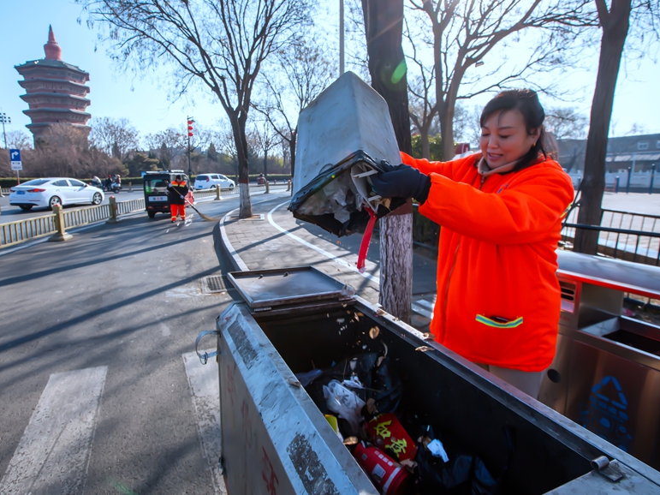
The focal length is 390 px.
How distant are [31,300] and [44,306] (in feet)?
1.59

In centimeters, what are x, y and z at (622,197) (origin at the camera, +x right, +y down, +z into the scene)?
(1945, -333, 2647)

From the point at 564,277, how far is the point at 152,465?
3124 millimetres

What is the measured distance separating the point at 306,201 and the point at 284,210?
1741 centimetres

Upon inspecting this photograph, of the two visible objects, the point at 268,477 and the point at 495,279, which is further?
the point at 495,279

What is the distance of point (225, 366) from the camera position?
2.11 m

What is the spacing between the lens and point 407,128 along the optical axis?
4.55 m

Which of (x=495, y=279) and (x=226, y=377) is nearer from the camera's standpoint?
(x=495, y=279)

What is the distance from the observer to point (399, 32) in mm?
4094

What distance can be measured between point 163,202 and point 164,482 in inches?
576

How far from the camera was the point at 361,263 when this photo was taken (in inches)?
73.8

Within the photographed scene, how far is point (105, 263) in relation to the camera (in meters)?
8.16

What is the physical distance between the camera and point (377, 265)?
785 cm

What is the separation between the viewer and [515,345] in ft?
5.76

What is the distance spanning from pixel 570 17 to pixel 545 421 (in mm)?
13516

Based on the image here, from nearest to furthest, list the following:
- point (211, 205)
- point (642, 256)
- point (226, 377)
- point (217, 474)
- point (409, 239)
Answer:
point (226, 377) < point (217, 474) < point (409, 239) < point (642, 256) < point (211, 205)

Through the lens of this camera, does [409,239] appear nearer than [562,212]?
No

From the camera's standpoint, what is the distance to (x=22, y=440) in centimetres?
278

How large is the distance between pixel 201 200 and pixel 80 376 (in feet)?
74.5

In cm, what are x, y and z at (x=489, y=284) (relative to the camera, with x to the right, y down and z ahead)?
(70, 16, 174)

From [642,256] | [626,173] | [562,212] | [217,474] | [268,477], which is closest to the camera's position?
[268,477]

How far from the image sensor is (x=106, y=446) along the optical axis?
108 inches

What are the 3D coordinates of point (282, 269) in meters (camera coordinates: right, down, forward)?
(-0.36, 0.16, 2.89)
